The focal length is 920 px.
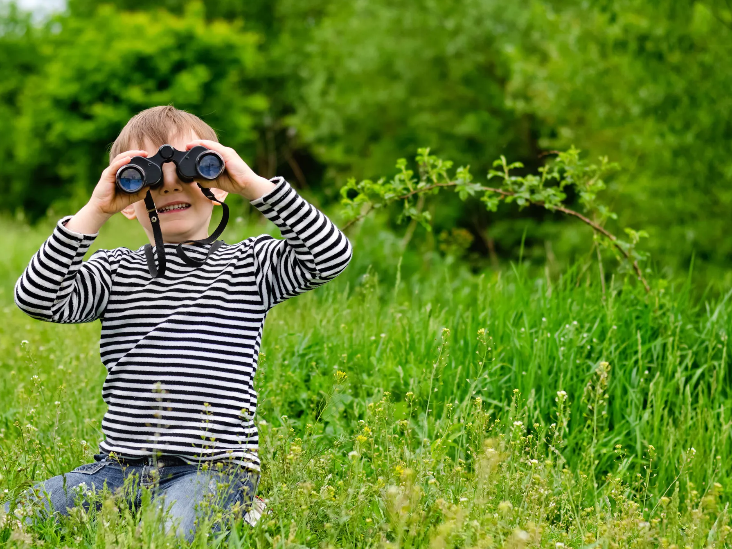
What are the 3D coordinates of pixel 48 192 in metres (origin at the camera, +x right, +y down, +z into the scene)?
(-8.59, -2.22, 24.80)

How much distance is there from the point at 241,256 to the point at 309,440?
707 millimetres

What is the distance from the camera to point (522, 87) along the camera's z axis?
15173 mm

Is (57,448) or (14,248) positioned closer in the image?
(57,448)

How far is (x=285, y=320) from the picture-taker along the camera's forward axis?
171 inches

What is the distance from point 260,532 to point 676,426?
1.97 m

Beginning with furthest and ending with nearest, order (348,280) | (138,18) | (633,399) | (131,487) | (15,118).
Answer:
1. (15,118)
2. (138,18)
3. (348,280)
4. (633,399)
5. (131,487)

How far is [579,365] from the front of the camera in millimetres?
3740

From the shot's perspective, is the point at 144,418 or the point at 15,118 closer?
the point at 144,418

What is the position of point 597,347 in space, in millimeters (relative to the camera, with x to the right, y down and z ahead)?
(948, 300, 3761)

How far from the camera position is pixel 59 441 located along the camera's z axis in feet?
10.2

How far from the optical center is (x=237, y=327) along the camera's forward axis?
8.99 ft

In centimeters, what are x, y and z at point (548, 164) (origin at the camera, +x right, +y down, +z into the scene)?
(85, -52, 429)

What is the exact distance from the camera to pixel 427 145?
59.9ft

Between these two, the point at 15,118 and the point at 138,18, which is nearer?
the point at 138,18

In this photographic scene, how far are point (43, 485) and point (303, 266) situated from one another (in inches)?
38.6

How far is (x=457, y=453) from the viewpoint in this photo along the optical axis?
2935mm

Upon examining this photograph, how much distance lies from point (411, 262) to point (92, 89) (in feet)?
38.8

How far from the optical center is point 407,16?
1736cm

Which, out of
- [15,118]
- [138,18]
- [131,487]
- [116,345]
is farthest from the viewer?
[15,118]

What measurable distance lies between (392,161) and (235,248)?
1634cm

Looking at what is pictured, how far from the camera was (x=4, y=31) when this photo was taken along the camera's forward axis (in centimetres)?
3079

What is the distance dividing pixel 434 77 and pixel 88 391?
49.7 ft
